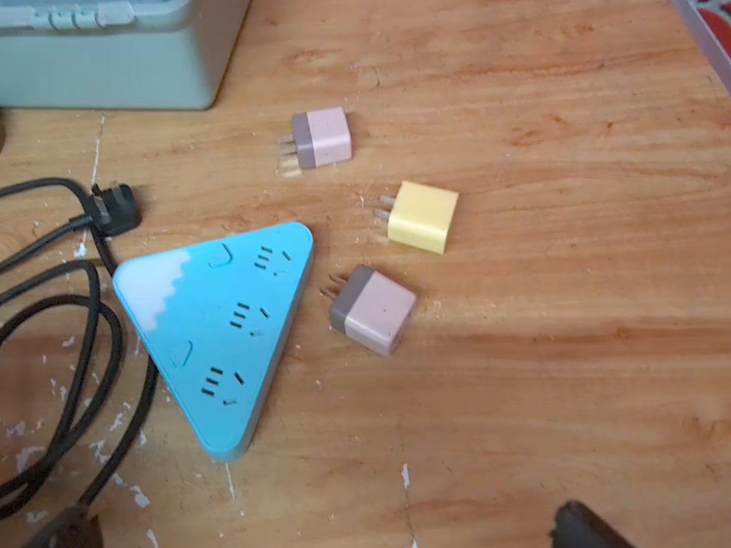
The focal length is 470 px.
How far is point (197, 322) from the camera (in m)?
0.299
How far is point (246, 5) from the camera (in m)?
0.517
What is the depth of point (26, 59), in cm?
41.9
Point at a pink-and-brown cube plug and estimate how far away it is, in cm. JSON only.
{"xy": [374, 310], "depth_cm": 30.3}
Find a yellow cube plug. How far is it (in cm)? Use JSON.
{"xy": [421, 218], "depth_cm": 33.4}
